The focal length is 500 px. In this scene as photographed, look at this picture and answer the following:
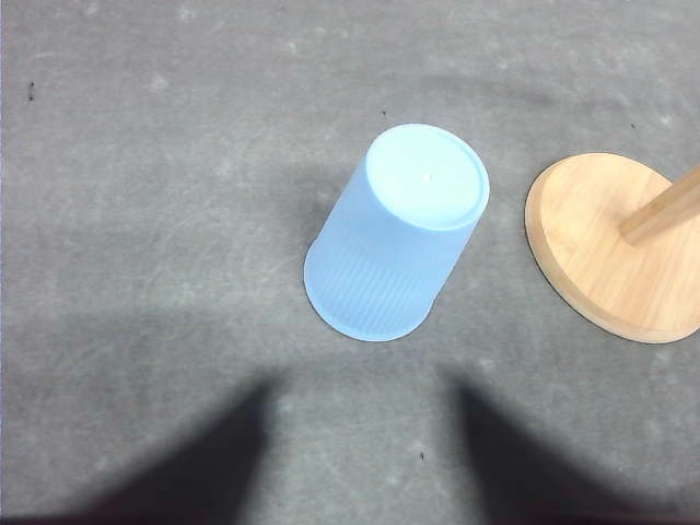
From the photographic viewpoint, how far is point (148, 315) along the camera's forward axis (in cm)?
27.4

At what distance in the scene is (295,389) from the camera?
273 mm

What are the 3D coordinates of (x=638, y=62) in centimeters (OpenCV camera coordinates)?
(26.7, -19.4, 48.7)

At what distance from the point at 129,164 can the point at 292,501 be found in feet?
0.73

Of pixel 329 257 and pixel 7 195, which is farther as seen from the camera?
pixel 7 195

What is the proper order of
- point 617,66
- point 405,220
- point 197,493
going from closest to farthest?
point 197,493 < point 405,220 < point 617,66

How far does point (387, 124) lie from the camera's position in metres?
0.38

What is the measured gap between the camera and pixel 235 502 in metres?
0.08

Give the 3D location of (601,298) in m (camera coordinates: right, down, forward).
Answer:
(0.158, 0.024, 0.334)

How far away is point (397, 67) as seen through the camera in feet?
1.34

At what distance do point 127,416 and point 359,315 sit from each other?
0.13m

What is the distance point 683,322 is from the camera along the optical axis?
341 millimetres

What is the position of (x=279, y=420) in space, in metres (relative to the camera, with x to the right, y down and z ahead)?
(-0.018, 0.033, 0.105)

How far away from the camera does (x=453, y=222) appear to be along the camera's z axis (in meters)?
0.21

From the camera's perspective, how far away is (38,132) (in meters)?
0.31

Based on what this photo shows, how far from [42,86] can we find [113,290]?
156mm

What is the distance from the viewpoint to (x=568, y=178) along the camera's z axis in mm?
379

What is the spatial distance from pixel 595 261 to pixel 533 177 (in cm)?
8.3

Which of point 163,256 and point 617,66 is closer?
point 163,256

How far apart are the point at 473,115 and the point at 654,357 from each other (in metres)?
0.22

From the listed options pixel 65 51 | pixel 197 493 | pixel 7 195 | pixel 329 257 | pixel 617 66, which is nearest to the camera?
pixel 197 493

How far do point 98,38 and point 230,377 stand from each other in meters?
0.26
